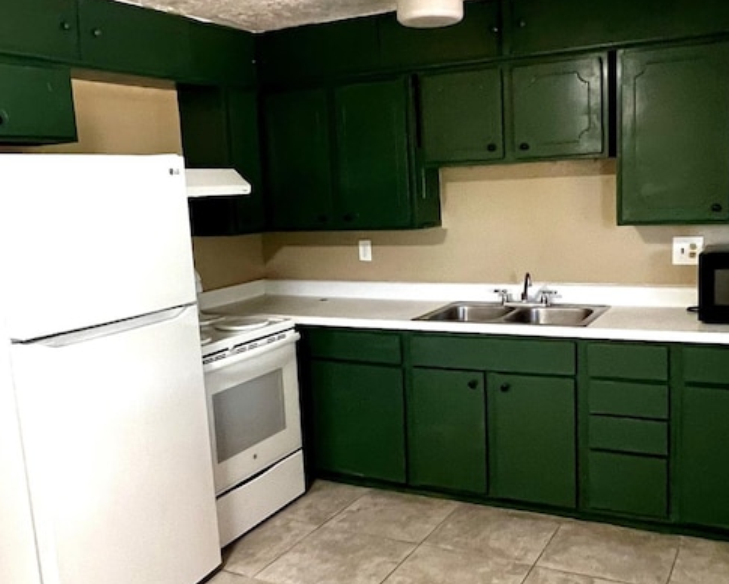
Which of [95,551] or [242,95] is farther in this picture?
[242,95]

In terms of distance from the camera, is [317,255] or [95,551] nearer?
[95,551]

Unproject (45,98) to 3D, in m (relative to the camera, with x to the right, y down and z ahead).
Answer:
(-1.16, -0.71, 2.79)

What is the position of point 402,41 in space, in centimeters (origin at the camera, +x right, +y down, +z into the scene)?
(17, -115, 342)

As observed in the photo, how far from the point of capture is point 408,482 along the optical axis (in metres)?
3.53

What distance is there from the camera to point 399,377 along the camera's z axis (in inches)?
136

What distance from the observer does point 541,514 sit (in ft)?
10.7

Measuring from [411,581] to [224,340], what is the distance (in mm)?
1195

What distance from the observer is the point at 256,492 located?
330 centimetres

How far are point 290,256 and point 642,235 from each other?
1.91 meters

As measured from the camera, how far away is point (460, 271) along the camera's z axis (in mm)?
3785

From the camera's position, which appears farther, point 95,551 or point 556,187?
point 556,187

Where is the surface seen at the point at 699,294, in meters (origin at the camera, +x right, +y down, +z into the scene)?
(1.33, 0.01, 2.92)

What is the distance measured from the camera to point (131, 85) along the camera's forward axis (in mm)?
3450

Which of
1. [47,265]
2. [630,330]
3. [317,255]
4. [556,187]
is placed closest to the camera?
[47,265]

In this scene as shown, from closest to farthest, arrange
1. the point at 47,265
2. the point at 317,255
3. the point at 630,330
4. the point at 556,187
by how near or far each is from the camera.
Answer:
the point at 47,265 < the point at 630,330 < the point at 556,187 < the point at 317,255

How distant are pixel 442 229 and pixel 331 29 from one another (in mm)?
1111

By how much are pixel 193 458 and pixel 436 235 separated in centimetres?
170

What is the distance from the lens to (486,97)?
3305mm

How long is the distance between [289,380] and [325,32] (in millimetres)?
1662

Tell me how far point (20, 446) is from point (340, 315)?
162 cm

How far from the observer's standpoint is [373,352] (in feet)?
11.4

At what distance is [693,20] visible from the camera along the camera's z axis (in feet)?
9.39
